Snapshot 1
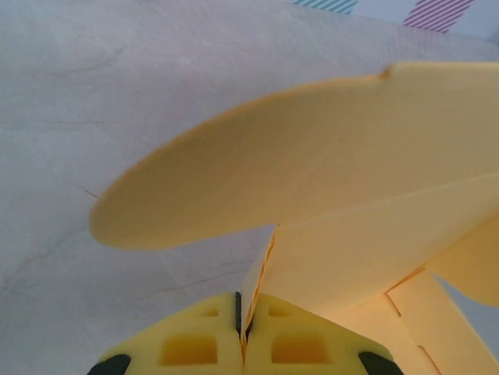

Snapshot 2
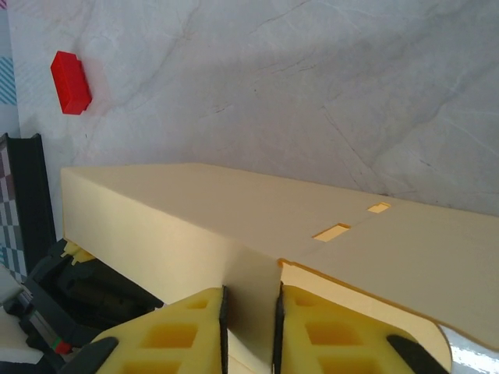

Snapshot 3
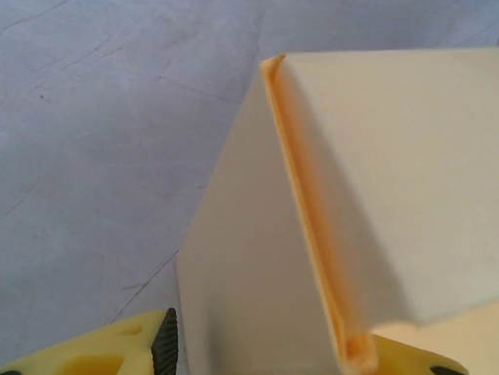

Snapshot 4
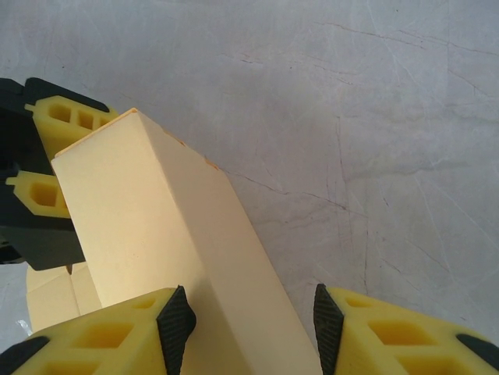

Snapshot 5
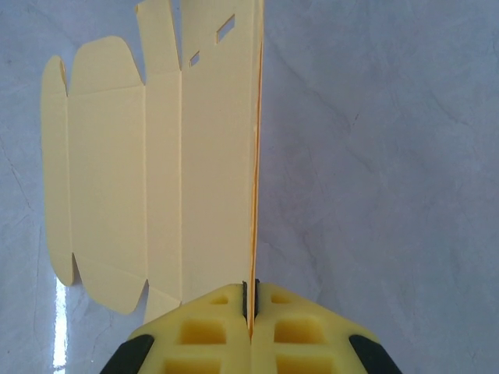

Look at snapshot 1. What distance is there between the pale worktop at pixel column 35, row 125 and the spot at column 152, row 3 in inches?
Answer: roughly 7.0 inches
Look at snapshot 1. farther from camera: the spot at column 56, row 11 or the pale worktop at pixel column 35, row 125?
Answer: the spot at column 56, row 11
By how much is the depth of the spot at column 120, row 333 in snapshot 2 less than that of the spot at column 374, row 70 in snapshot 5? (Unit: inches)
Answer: 12.4 inches
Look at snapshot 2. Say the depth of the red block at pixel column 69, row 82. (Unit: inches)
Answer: roughly 13.3 inches
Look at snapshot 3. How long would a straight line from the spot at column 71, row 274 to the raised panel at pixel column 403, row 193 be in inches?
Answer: roughly 4.5 inches
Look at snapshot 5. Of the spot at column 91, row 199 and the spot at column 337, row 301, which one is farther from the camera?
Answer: the spot at column 337, row 301
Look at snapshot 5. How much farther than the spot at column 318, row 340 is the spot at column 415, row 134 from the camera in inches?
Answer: roughly 11.6 inches
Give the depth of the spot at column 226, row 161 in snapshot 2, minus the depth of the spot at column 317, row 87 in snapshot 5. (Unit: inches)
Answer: -5.8 inches
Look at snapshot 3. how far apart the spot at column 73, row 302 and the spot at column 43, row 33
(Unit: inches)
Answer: roughly 4.7 inches
